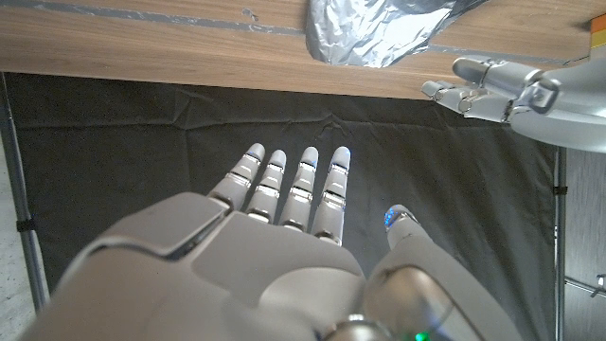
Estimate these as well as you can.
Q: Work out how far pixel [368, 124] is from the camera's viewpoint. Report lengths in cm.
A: 63.1 cm
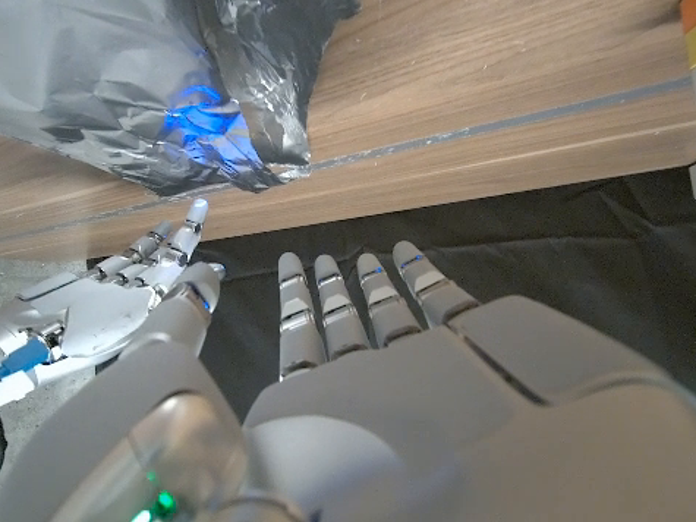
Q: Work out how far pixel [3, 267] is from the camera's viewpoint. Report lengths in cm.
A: 68.6 cm
